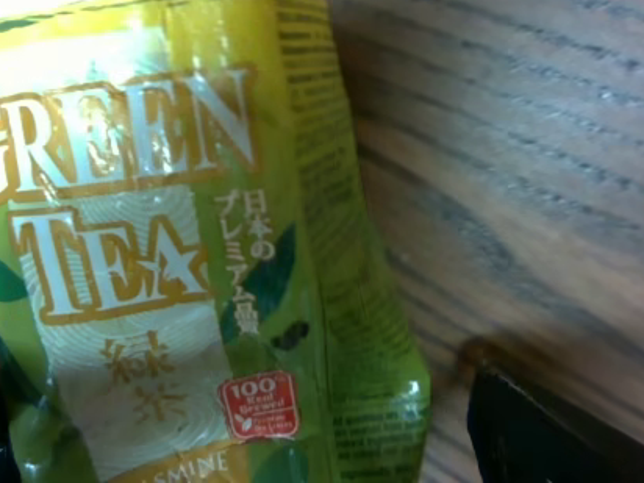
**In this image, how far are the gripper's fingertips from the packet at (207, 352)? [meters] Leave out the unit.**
0.030

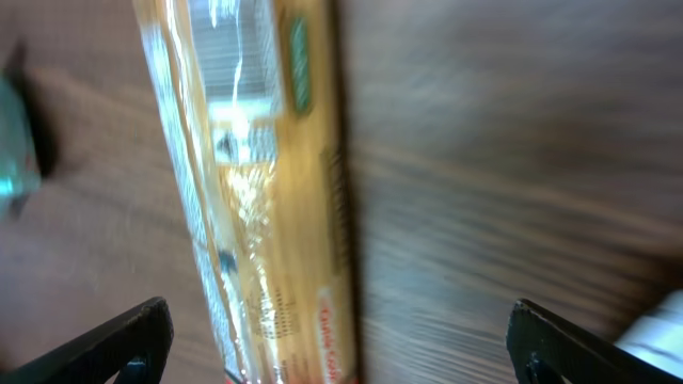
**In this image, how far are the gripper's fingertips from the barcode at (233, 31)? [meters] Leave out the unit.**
0.094

